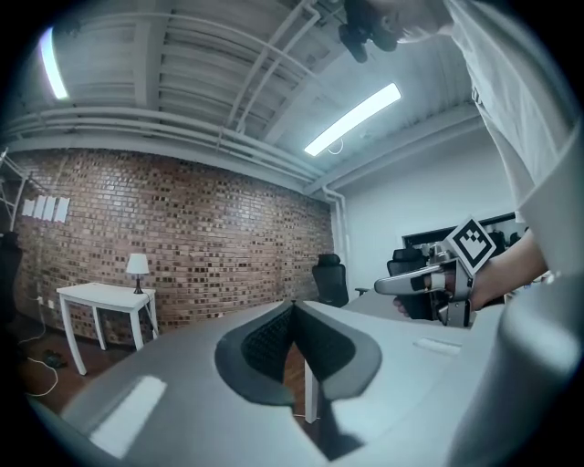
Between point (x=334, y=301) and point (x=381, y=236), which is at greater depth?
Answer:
point (x=381, y=236)
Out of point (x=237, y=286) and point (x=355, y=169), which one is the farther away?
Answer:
point (x=355, y=169)
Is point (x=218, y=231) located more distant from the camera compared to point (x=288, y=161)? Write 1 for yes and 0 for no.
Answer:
0
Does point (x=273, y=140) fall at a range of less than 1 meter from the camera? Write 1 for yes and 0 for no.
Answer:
0
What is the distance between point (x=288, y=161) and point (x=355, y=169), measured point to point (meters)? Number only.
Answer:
1.06
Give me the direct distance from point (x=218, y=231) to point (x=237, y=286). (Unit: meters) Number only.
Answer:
0.74
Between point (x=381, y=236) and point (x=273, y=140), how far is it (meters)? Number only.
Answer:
2.29
